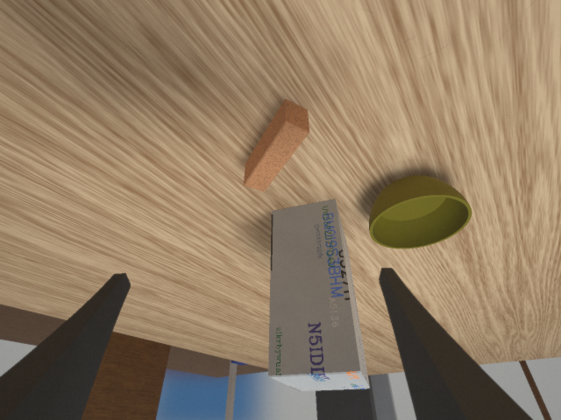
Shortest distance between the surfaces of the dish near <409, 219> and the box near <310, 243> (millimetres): 21 mm
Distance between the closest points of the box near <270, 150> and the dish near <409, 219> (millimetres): 80 mm
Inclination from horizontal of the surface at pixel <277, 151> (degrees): 0°
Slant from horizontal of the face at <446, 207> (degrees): 62°
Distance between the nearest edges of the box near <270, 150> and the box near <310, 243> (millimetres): 48 mm
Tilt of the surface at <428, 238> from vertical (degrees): 9°
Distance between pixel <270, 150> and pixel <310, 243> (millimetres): 85 mm
